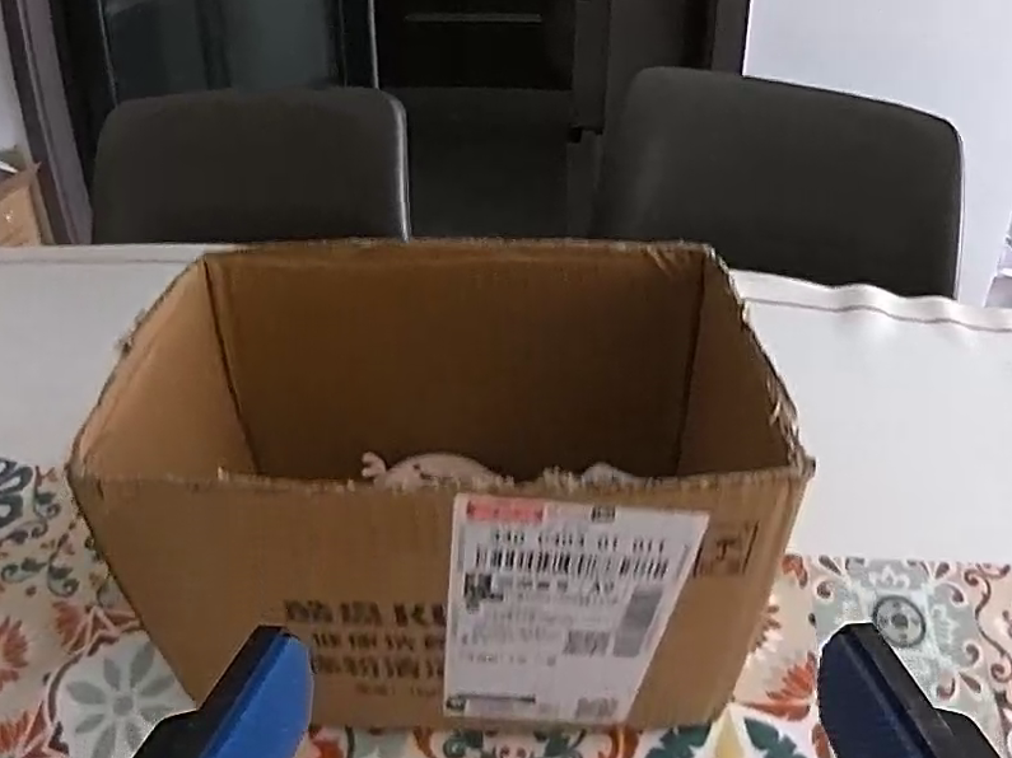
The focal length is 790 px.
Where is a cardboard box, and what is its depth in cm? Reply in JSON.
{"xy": [231, 506], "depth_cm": 22.1}
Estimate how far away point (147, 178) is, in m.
0.697
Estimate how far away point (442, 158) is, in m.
2.682
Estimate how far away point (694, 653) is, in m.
0.278
